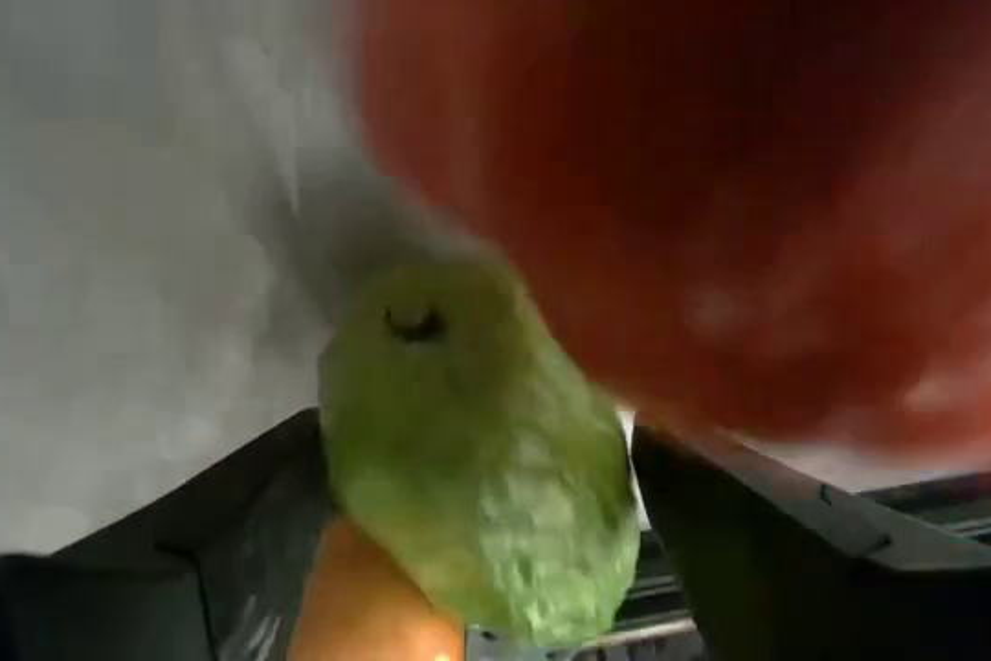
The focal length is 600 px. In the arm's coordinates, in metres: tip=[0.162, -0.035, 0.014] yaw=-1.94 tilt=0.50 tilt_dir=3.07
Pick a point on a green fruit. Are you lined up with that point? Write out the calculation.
Green fruit: pixel (476, 467)
Going straight down, the gripper lands at: (484, 437)
Offset right in the picture ≈ -0.006 m
Offset up in the picture ≈ 0.015 m, after correcting for the viewing angle (in raw pixels, the point is below the landing spot)
Picture right, in the arm's axes = (cos(yaw), sin(yaw)) = (cos(-1.94), sin(-1.94)) = (-0.361, -0.933)
Picture up, in the arm's axes = (-sin(yaw), cos(yaw)) = (0.933, -0.361)
Move = offset right * picture right + offset up * picture up = -0.006 * (-0.361, -0.933) + 0.015 * (0.933, -0.361) = (0.016, 0.000) m
Target = tip + move = (0.162, -0.035) + (0.016, 0.000) = (0.178, -0.035) m
Length of the move = sqrt(0.016^2 + 0.000^2) = 0.016 m
Lined up (within 0.02 m)? 0.016 < 0.02, so yes
